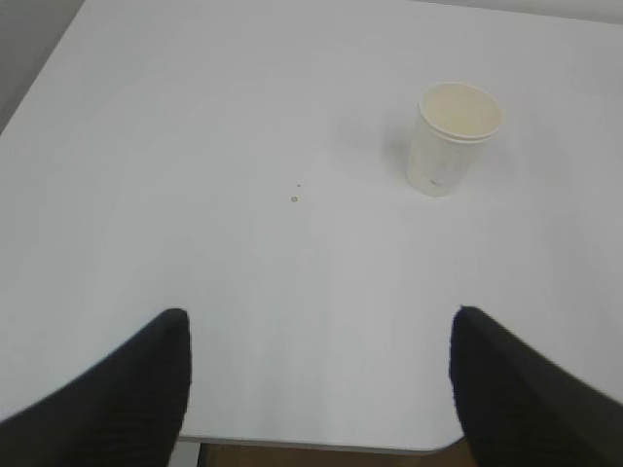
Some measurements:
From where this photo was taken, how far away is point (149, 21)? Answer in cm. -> 60.6 centimeters
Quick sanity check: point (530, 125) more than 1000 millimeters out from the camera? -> no
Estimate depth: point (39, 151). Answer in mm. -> 459 millimeters
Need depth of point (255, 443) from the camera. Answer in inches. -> 12.6 inches
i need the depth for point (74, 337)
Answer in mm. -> 351 millimeters
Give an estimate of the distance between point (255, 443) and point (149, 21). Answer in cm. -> 51.6 centimeters
